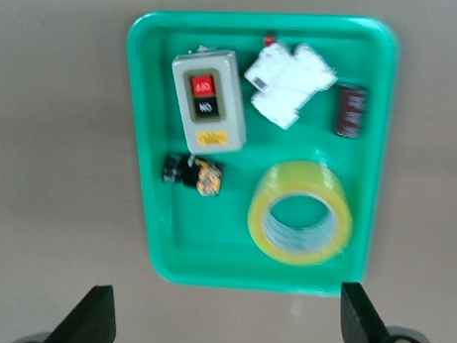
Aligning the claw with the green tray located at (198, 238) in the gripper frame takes 6.2cm to the left and 8.6cm down.
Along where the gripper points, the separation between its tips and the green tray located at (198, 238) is 32.7cm.
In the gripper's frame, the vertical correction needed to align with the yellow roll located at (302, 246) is 7.8cm down.
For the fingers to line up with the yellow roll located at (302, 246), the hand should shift 6.6cm to the right.
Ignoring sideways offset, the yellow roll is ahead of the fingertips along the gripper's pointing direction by 27.5cm.
